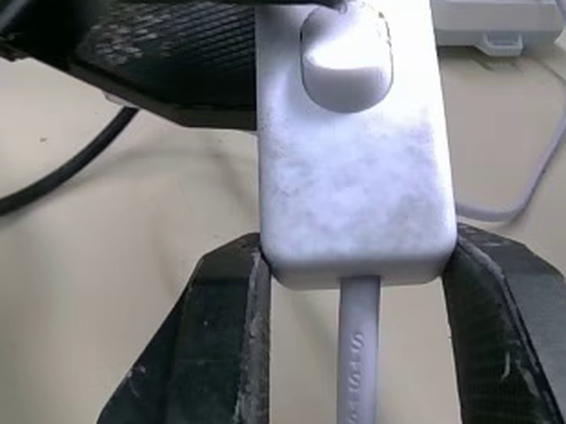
Give me the depth of the switch at (353, 142). Say it as you would aloud.
Ninety-seven millimetres
Tell me how far into the scene the point at (488, 11) sits, measured from the camera. Say it as you would aloud.
Three hundred fifty-five millimetres
Check which of the point at (512, 250) and the point at (177, 193) is farther from the camera.
The point at (177, 193)
distance camera the point at (39, 257)
Say it as you would aloud.
Two hundred thirty-two millimetres
Need depth of the point at (386, 222) from the camera. Say it as you would aloud.
Ninety-four millimetres
